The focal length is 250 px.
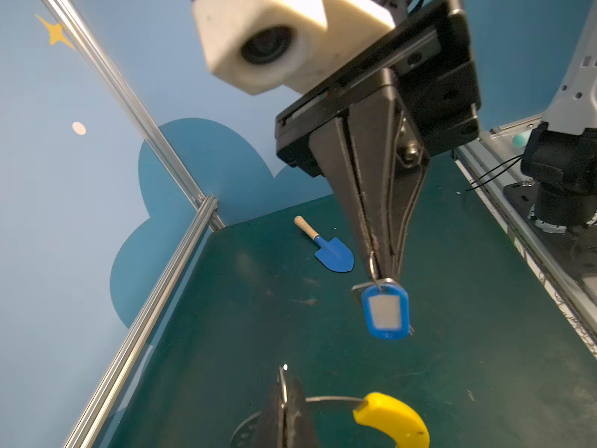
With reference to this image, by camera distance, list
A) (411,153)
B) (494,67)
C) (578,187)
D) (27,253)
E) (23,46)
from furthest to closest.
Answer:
(494,67)
(23,46)
(27,253)
(578,187)
(411,153)

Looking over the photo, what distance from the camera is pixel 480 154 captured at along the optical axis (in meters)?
0.587

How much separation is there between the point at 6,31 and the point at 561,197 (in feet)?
2.960

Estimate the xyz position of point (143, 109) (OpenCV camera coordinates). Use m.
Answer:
(-0.396, -0.266, 0.638)

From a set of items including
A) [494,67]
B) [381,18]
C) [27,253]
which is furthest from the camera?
[494,67]

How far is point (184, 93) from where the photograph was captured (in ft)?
2.038

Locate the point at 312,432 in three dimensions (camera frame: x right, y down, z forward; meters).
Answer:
(0.004, 0.054, 0.065)

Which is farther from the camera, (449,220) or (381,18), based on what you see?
(449,220)

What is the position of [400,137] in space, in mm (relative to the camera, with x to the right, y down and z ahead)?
(49, -38, 130)

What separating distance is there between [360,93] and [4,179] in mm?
560

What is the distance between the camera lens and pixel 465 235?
45.4 cm

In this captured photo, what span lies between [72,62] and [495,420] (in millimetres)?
897

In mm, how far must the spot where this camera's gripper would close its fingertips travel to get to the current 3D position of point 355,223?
76

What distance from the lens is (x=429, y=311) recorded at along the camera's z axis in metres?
0.380

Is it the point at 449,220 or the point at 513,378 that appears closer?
the point at 513,378

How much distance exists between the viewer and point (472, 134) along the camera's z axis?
0.458 ft

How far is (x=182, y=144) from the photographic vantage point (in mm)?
694

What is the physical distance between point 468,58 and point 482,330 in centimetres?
33.9

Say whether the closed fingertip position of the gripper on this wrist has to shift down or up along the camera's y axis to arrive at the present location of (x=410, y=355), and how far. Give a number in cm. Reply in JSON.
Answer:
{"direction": "down", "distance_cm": 11.2}

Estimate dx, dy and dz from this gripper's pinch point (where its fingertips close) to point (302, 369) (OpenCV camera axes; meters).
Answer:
(0.013, 0.156, 0.292)

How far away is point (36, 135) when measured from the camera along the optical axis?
43.3 cm

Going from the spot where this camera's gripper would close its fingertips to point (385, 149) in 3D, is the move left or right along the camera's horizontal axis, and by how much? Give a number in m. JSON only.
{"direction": "right", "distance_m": 0.044}

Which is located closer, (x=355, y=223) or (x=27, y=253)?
(x=355, y=223)

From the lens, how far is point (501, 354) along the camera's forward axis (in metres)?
0.313

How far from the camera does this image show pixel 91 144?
20.66 inches

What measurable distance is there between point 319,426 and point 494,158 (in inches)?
22.84

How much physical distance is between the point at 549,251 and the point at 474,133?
0.368 meters
